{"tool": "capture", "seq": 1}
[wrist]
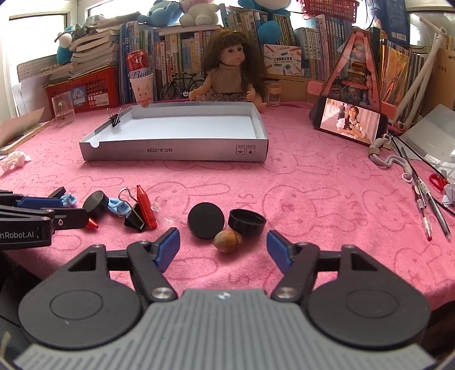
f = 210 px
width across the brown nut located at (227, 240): 0.021 m.
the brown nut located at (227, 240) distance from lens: 0.167 m.
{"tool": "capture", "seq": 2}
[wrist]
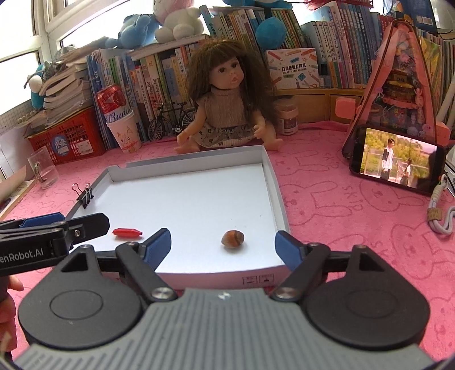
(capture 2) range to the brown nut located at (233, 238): 0.212 m.
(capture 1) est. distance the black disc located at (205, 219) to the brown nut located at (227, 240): 0.031 m.
